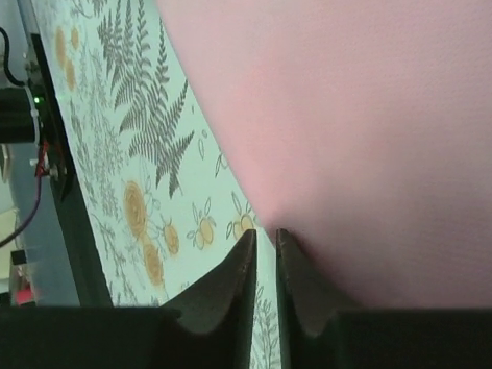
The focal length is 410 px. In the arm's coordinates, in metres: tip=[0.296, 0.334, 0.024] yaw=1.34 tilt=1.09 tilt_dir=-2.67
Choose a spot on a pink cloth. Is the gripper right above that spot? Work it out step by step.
Pink cloth: at (397, 87)
Going straight down, the gripper lands at: (277, 236)
Error right in the picture ≈ 0.050 m
Error up in the picture ≈ 0.050 m
Picture right, in the arm's axes = (cos(yaw), sin(yaw)) = (cos(1.34), sin(1.34)) = (0.229, 0.973)
Picture up, in the arm's axes = (-sin(yaw), cos(yaw)) = (-0.973, 0.229)
Move = error right × picture right + error up × picture up = 0.050 × (0.229, 0.973) + 0.050 × (-0.973, 0.229) = (-0.037, 0.060) m
Goal = tip + move = (0.296, 0.334) + (-0.037, 0.060) = (0.259, 0.394) m
Distance to move = √((-0.037)² + 0.060²) = 0.070 m
Lined up (within 0.02 m)? 0.070 ≥ 0.02, so no
